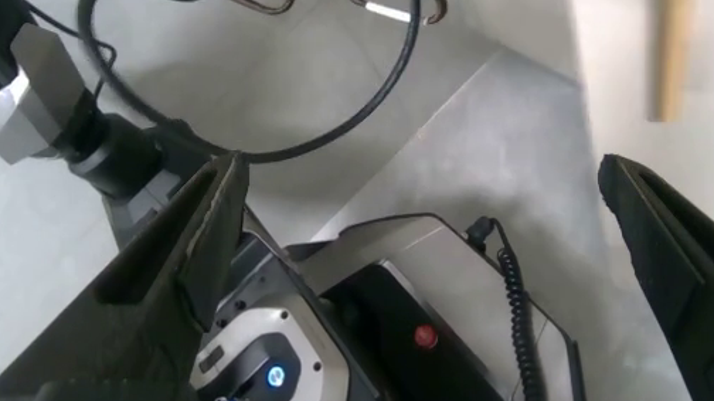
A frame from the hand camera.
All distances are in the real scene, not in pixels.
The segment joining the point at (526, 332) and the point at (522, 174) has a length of 15.2 inches.
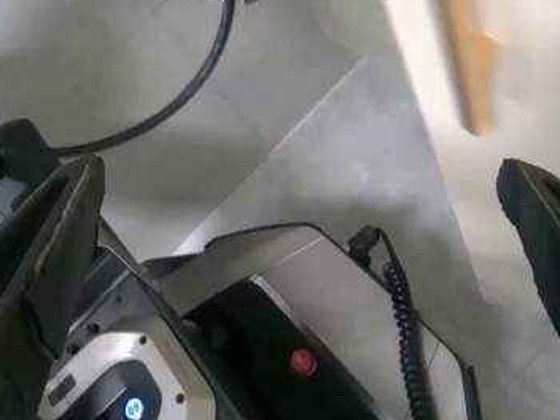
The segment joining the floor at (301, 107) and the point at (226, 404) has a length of 27.0 inches.
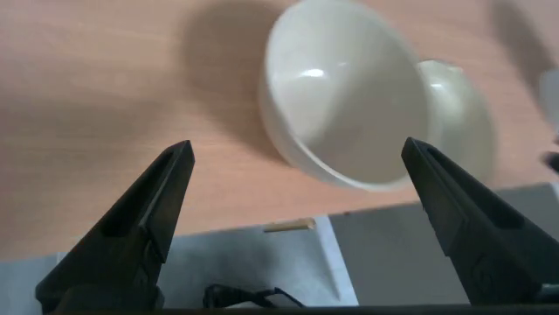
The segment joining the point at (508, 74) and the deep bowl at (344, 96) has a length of 12.1 inches.
